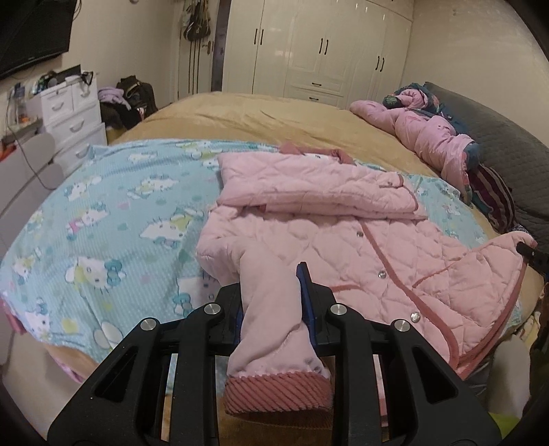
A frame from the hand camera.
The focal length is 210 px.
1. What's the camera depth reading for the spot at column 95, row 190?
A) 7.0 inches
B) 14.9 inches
B
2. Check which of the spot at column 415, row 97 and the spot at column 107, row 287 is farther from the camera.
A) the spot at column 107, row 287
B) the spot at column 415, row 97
B
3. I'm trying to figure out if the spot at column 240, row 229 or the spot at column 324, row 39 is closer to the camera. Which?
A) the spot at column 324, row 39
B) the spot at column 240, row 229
B
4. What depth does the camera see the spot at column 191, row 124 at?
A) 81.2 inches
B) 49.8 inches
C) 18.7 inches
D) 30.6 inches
D
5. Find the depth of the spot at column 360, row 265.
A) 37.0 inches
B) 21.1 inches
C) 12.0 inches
C
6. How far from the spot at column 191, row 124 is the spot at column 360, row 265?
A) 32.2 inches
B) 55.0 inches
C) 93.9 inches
A
